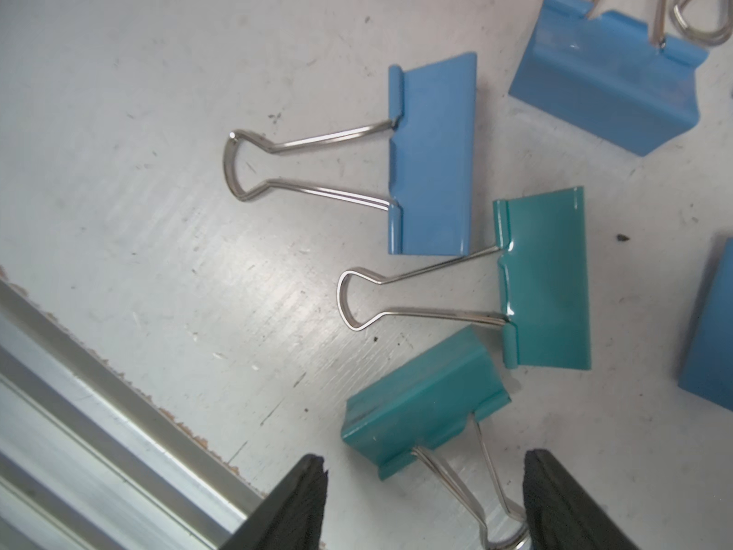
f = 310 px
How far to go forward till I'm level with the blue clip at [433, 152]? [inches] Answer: 1.3
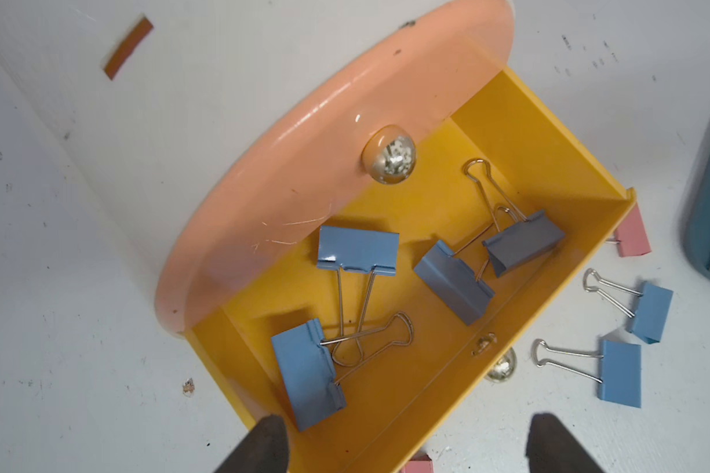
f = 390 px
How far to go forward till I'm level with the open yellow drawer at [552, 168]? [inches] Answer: 6.8
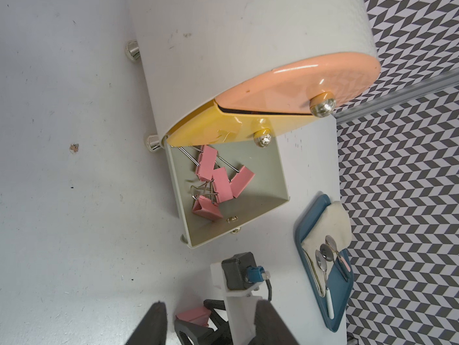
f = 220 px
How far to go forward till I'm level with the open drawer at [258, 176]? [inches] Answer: 11.2
